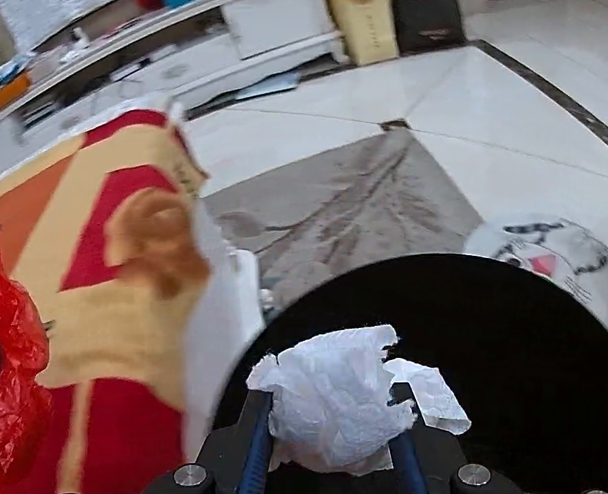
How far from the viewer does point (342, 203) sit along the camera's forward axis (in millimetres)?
1042

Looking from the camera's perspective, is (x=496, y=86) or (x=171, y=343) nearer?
(x=171, y=343)

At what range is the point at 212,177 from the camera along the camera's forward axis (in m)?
1.32

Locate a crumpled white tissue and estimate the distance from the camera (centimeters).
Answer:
(340, 405), 9.7 centimeters

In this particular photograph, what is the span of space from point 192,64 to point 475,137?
1.18 meters

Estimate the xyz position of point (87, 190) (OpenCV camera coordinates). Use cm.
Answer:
(-20.8, -5.8, 36.6)

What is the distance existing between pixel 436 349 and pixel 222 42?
168.5 centimetres

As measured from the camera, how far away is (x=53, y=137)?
1.69 meters

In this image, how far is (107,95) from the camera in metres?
1.63

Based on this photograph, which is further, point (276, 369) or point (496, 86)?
point (496, 86)

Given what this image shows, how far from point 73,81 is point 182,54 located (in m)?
0.61

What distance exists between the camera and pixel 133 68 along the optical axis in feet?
5.34

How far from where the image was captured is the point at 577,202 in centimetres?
84.8

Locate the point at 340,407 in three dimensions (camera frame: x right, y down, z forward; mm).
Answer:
(9, 39, 97)

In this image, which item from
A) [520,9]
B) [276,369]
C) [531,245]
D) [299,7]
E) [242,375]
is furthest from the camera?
[520,9]

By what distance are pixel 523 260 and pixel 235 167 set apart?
3.142 ft

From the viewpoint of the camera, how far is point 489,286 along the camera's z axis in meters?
0.21

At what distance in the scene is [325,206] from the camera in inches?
41.36
